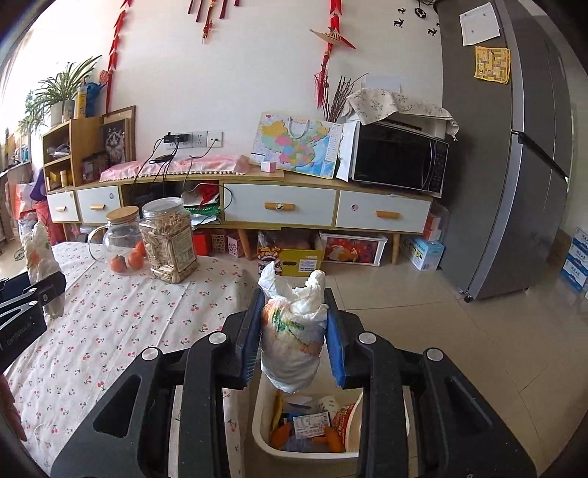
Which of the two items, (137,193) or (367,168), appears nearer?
(367,168)

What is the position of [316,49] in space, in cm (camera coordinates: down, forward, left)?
(-97.9, 85.5, -11.7)

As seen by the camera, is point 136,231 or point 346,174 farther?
point 346,174

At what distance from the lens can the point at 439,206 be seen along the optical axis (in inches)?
40.31

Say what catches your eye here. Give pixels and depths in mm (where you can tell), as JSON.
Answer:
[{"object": "wooden lid", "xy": [123, 214], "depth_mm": 385}, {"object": "white waste bin", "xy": [265, 441]}]

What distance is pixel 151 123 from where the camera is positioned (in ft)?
3.186

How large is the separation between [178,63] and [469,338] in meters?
1.917

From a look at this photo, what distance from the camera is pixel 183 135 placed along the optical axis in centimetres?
99.4

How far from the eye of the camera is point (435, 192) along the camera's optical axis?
89.7 centimetres

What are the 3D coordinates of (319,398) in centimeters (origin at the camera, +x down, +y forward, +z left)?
(38.4, 45.0, -6.2)

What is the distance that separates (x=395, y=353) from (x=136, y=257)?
1.693ft

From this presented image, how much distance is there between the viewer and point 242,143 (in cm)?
107.6

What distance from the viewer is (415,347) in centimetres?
64.9

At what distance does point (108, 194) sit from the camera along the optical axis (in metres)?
0.840

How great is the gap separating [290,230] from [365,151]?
21.76 inches

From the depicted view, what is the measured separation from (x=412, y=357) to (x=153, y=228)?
419 mm

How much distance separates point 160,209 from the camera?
0.351m

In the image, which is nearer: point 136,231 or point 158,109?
point 136,231
